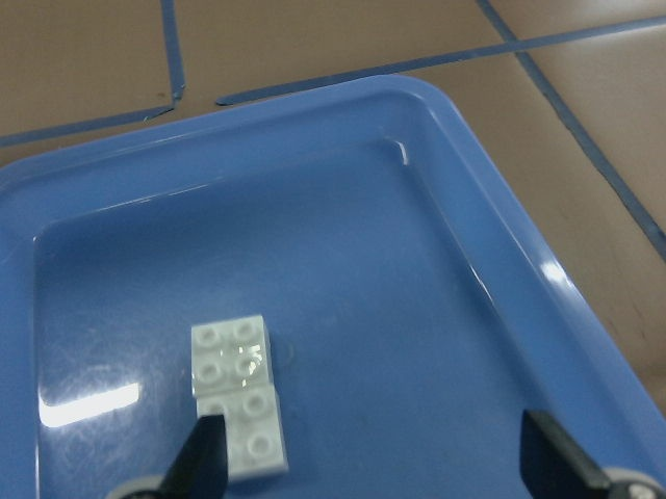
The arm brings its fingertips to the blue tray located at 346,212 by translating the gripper 6 mm left, 69 mm up and 118 mm forward.
